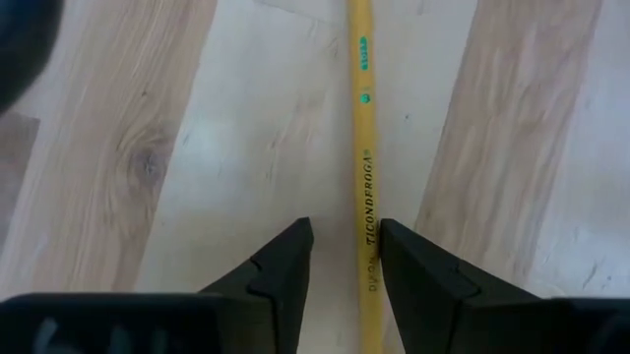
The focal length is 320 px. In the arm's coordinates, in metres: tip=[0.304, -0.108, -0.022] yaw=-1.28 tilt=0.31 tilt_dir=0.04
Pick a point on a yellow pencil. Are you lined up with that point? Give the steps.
Yellow pencil: at (364, 147)
Spot straight below the gripper: (347, 235)
Offset right in the picture ≈ 0.003 m
Offset up in the picture ≈ 0.030 m
Picture right, in the arm's axes = (cos(yaw), sin(yaw)) = (cos(-1.28), sin(-1.28)) = (0.287, -0.958)
Picture up, in the arm's axes = (-sin(yaw), cos(yaw)) = (0.958, 0.287)
Move = offset right × picture right + offset up × picture up = 0.003 × (0.287, -0.958) + 0.030 × (0.958, 0.287) = (0.030, 0.006) m
New position = tip + move = (0.304, -0.108) + (0.030, 0.006) = (0.334, -0.102) m
Distance to move = √(0.030² + 0.006²) = 0.031 m
Lined up (within 0.02 m)? 0.031 ≥ 0.02, so no
